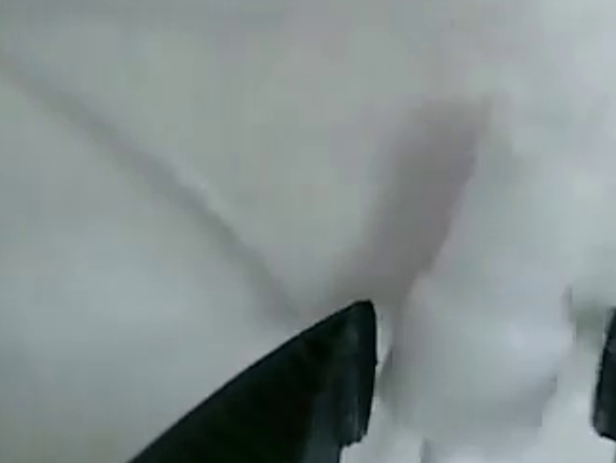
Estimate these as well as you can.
(1) Estimate how far from the lens point (611,162) is. [inches] A rough figure will do.
Solution: 5
(2) How far does the camera sit from point (328,114), in inches? A rough figure will do.
Solution: 5
(3) Quick sanity check: point (302,376) more than 2 inches out from the camera? Answer yes or no.
Solution: Yes
